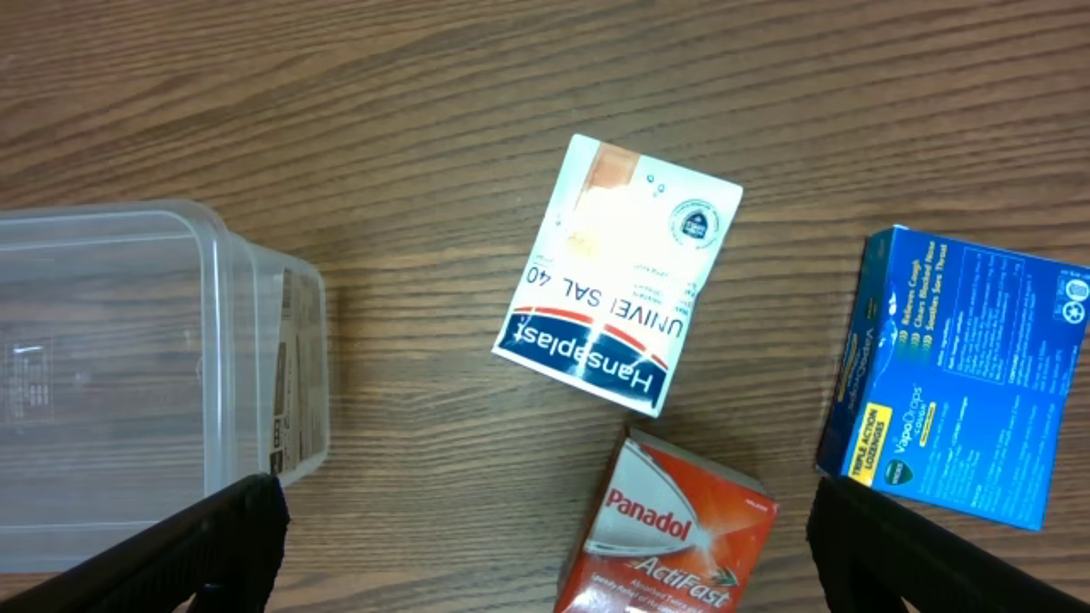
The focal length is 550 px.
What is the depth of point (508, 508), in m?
0.281
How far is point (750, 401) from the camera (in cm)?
26.8
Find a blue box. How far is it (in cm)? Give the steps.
Location: (966, 332)
Endpoints: (927, 501), (984, 246)
Size in pixels = √((984 − 927)² + (501 − 246)²) = 261 px
True size ≈ 11.0 cm
Distance from the camera = focal length × true size / size in pixels = 550 × 11.0 / 261 = 23.2 cm
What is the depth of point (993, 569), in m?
0.061
